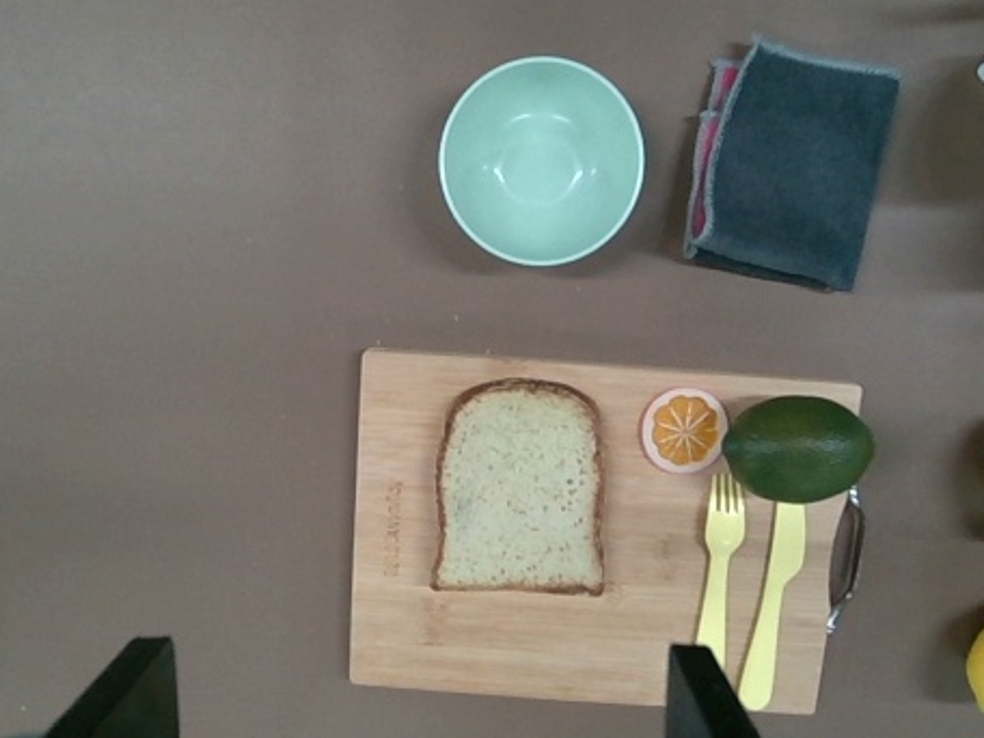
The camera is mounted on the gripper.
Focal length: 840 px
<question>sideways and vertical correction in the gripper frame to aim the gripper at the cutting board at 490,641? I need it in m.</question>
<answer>Right: 0.019 meters, then down: 0.186 meters.</answer>
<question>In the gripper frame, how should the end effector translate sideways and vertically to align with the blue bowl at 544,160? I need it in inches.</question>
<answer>Right: 2.1 inches, then up: 5.6 inches.</answer>
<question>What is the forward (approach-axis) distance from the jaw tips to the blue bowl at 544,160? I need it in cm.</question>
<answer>Roughly 39.0 centimeters.</answer>
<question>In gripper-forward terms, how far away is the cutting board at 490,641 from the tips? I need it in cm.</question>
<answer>Roughly 40.2 centimeters.</answer>
